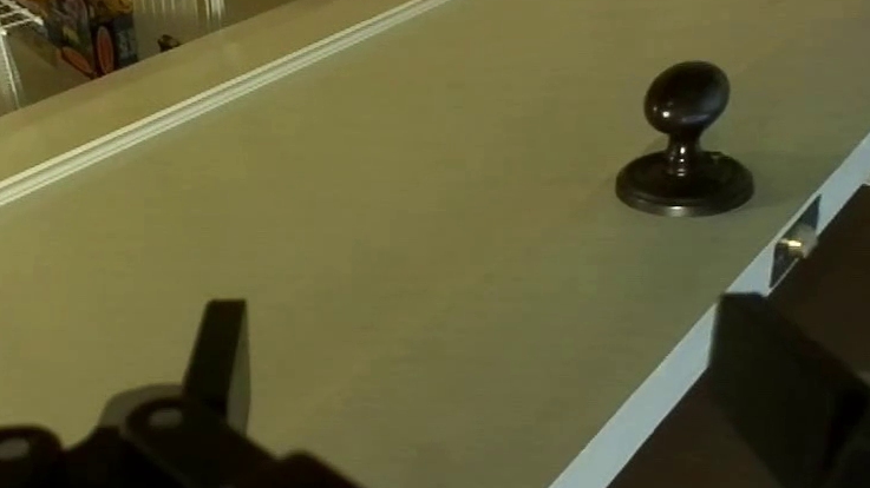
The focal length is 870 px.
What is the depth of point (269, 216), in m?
0.575
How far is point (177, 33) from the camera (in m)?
1.211
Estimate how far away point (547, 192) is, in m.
0.524
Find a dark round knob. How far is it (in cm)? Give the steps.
Location: (688, 90)
Endpoints: (655, 129), (717, 67)
Apparent size = √((717 − 655)² + (129 − 67)²) = 88 px
Real size ≈ 4.6 cm
Depth = focal length × real size / apparent size = 870 × 4.6 / 88 = 45.5 cm
